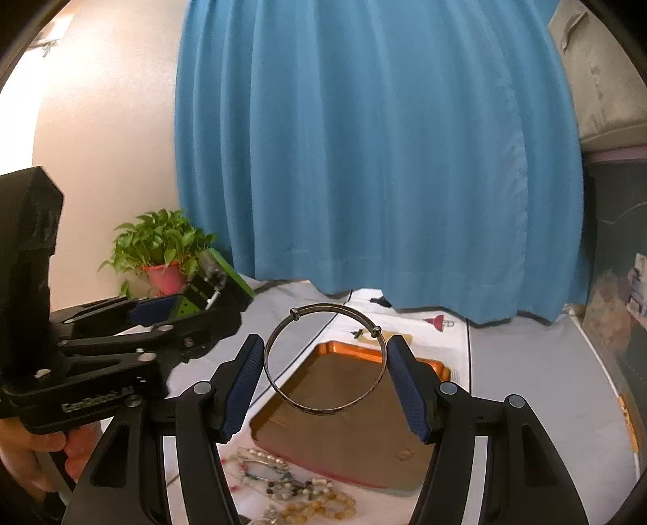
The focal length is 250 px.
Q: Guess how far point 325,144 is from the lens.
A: Point 325,144 lies at roughly 54.4cm from the camera.
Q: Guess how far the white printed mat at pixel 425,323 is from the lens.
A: The white printed mat at pixel 425,323 lies at roughly 53.7cm from the camera.
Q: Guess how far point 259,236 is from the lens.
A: Point 259,236 lies at roughly 71.1cm from the camera.
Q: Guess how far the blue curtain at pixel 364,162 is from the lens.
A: The blue curtain at pixel 364,162 lies at roughly 57.0cm from the camera.
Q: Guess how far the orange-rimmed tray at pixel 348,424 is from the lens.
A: The orange-rimmed tray at pixel 348,424 lies at roughly 30.3cm from the camera.
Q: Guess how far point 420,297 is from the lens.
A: Point 420,297 lies at roughly 55.1cm from the camera.
